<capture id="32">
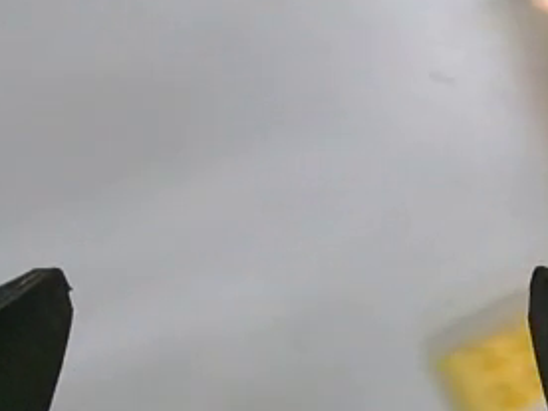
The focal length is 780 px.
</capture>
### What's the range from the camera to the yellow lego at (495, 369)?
about 311 millimeters

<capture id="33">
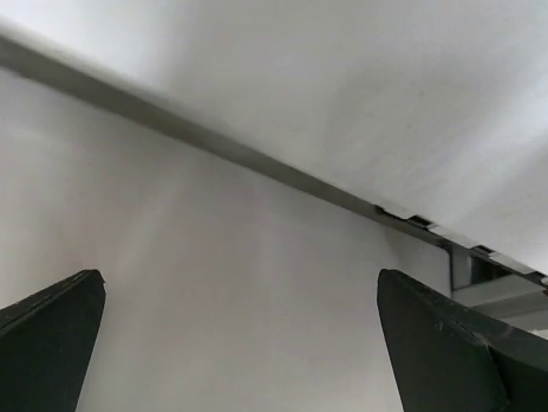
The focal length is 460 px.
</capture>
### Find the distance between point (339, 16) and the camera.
about 70 millimeters

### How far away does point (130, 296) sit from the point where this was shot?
about 163 millimeters

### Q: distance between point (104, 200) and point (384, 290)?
about 106 millimeters

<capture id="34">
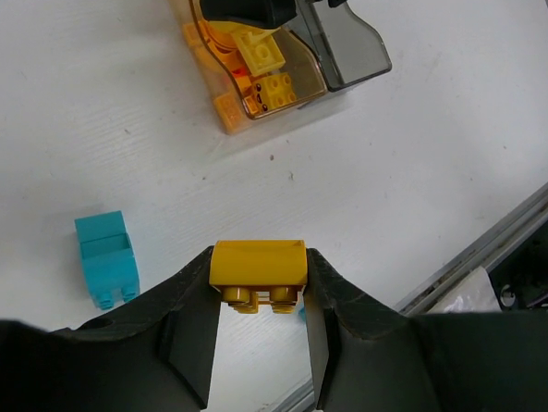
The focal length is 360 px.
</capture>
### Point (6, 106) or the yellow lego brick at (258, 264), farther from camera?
point (6, 106)

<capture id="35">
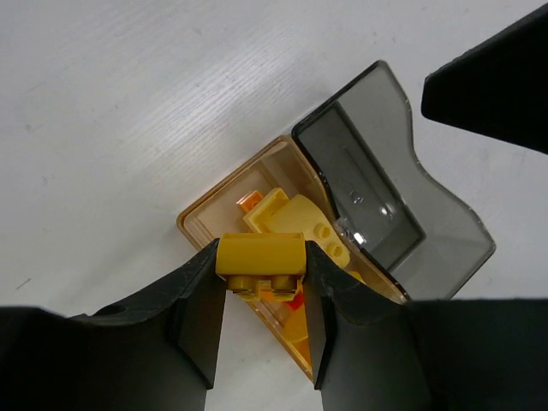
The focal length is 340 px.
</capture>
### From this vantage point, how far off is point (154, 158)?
about 230 millimeters

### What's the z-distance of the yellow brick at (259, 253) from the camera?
about 119 millimeters

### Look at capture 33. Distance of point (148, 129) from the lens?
about 191 millimeters

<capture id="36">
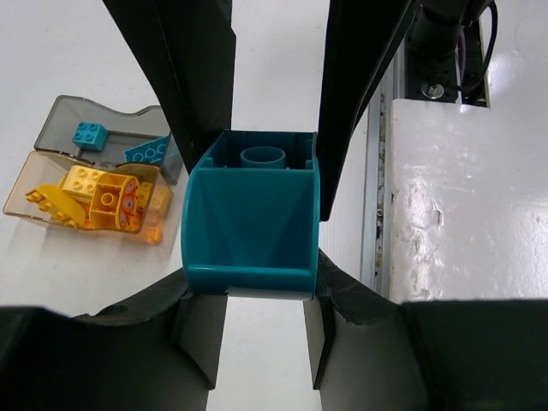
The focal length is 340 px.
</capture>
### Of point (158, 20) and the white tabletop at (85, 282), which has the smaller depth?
point (158, 20)

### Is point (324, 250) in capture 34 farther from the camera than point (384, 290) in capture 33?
yes

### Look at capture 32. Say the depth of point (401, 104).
about 332 millimeters

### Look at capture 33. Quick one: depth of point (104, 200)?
about 172 millimeters

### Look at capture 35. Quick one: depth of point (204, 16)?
about 236 millimeters

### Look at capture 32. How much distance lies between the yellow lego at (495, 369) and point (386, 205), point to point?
about 82 millimeters

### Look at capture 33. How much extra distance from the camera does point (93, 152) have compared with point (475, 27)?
about 109 millimeters

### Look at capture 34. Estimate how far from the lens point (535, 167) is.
about 537 millimeters

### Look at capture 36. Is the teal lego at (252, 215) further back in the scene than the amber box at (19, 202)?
no

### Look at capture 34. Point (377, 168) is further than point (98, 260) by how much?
about 178 millimeters

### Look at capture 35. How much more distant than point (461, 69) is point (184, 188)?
about 161 millimeters

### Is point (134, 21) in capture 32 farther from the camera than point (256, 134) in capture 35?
yes

